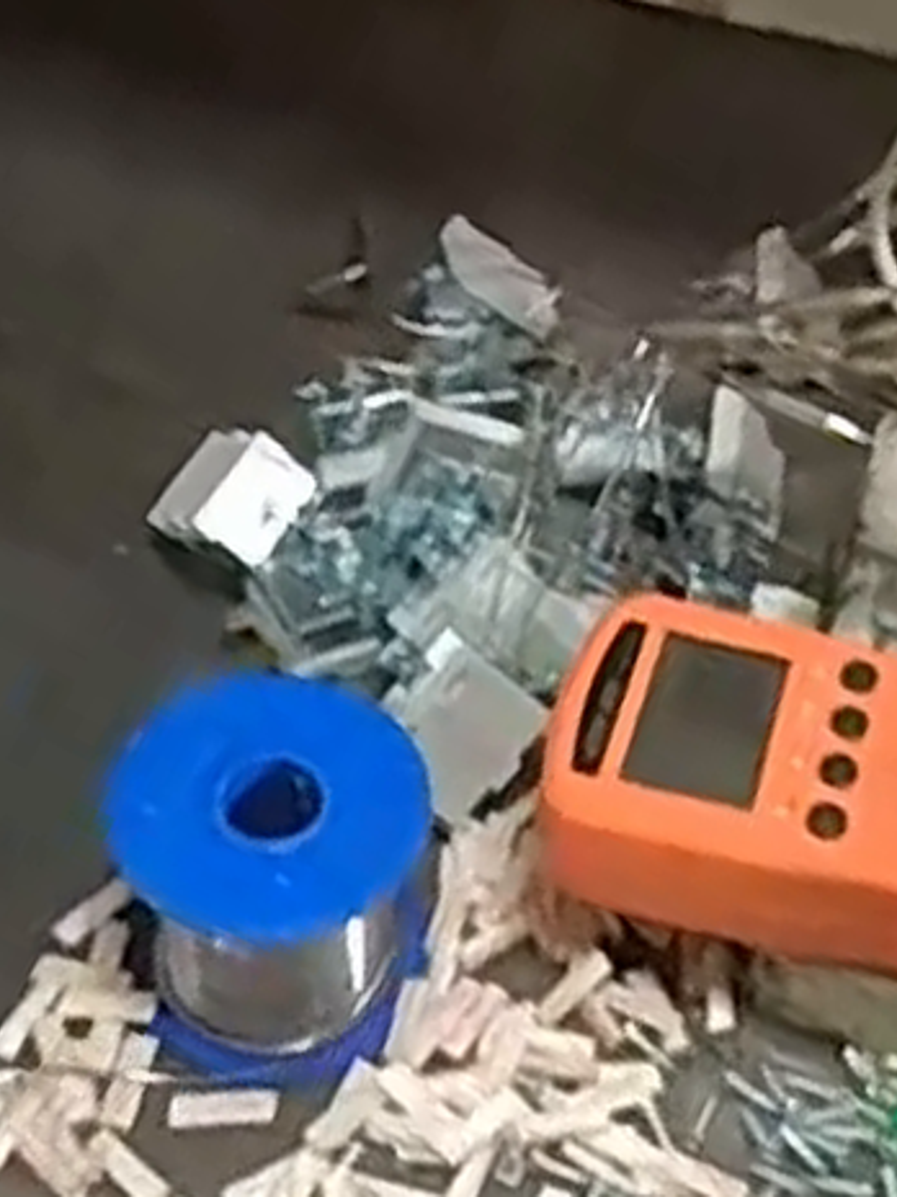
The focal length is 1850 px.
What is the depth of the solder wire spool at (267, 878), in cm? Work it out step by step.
Edges: (265, 672), (265, 1084)
Real span ~ 8.9 cm
Span in the image = 1084 - 672 = 412 px
Depth = focal length * real span / span in the image = 1850 * 8.9 / 412 = 40.0 cm
